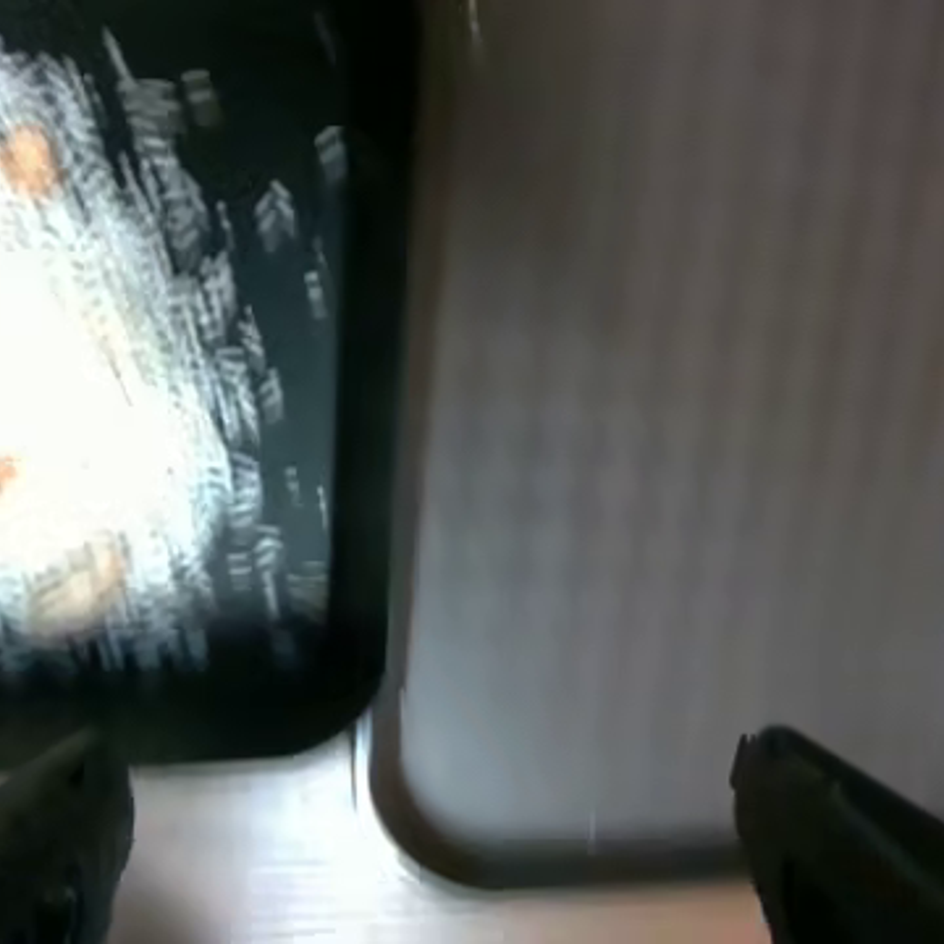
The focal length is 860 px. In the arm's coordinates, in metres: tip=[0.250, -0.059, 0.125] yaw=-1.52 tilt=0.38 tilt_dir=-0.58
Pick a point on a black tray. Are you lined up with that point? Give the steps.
Black tray: pixel (253, 680)
Going straight down, the gripper lands at: (308, 525)
Error right in the image: about -0.016 m
Error up in the image: about -0.041 m
Image right, in the arm's axes = (cos(yaw), sin(yaw)) = (cos(-1.52), sin(-1.52)) = (0.051, -0.999)
Image up, in the arm's axes = (-sin(yaw), cos(yaw)) = (0.999, 0.051)
Move = error right * image right + error up * image up = -0.016 * (0.051, -0.999) + (-0.041) * (0.999, 0.051) = (-0.042, 0.014) m
Goal = tip + move = (0.250, -0.059) + (-0.042, 0.014) = (0.208, -0.045) m
Length of the move = sqrt((-0.042)^2 + 0.014^2) = 0.044 m
Lined up (within 0.02 m)? 0.044 >= 0.02, so no
